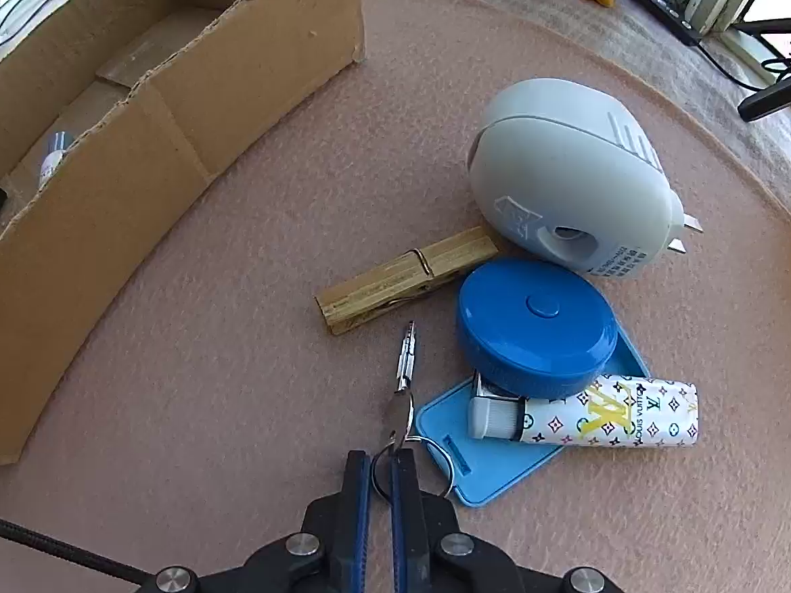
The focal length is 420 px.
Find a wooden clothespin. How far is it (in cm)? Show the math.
Pixel: (409, 277)
Edges: (323, 316), (490, 238)
Size in pixels = √((490 - 323)² + (316 - 238)²) = 184 px
True size ≈ 5.9 cm
Distance from the camera = focal length × true size / size in pixels = 420 × 5.9 / 184 = 13.5 cm
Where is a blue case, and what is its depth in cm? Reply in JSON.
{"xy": [488, 466], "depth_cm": 12.2}
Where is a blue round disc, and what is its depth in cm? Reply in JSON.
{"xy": [537, 328], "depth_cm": 10.9}
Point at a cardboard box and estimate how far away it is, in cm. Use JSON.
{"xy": [202, 38], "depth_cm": 9.0}
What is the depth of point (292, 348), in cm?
13.6
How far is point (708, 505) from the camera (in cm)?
11.9
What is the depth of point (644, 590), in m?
0.114
